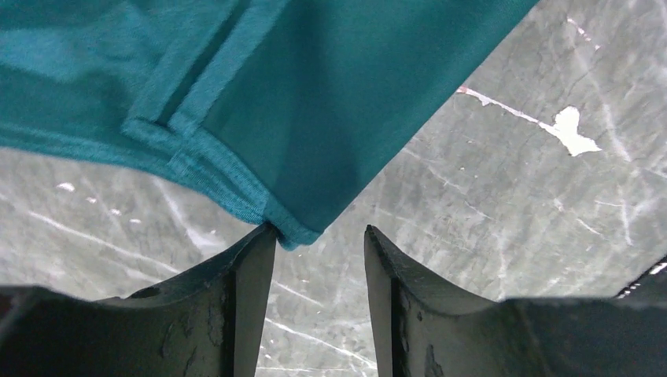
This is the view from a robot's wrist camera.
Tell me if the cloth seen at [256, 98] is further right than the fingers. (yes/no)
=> No.
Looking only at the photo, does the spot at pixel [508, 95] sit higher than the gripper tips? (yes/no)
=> Yes.
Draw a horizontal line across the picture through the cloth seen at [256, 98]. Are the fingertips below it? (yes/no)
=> Yes.
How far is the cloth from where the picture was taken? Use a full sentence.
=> In camera coordinates, the cloth has a depth of 12.3 cm.
